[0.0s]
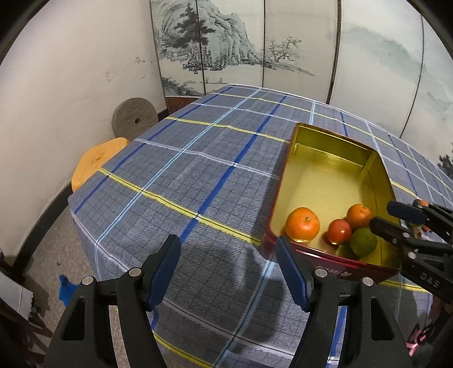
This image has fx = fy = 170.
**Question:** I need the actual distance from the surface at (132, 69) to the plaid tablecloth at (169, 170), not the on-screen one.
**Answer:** 152.1 cm

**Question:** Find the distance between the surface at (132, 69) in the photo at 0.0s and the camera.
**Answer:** 109.2 cm

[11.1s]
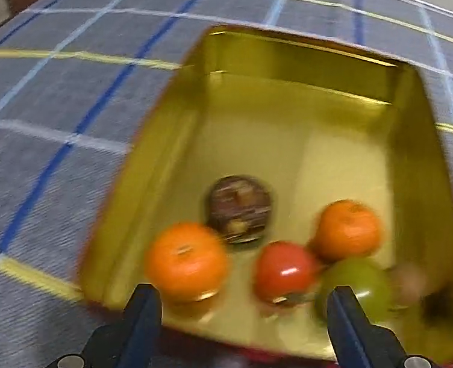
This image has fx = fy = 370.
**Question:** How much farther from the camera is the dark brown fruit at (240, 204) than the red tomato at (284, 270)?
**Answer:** 2.7 cm

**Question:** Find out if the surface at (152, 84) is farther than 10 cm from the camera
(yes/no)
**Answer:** yes

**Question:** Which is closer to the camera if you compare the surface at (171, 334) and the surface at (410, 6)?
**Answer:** the surface at (171, 334)

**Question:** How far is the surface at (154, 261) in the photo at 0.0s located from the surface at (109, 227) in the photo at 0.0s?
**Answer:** 17.8 cm

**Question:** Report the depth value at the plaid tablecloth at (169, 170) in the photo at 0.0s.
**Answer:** 27.7 cm

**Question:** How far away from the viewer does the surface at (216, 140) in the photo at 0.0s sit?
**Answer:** 32.7 cm

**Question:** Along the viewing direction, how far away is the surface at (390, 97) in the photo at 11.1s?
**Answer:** 29.1 cm

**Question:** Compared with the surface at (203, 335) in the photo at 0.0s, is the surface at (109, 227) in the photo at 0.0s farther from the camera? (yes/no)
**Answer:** yes

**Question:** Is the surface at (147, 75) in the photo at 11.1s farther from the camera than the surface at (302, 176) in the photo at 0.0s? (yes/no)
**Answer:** yes

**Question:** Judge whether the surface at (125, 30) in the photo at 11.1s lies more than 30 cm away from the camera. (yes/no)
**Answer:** yes

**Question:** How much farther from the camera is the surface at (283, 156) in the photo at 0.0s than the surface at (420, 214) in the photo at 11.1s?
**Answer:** 7.0 cm

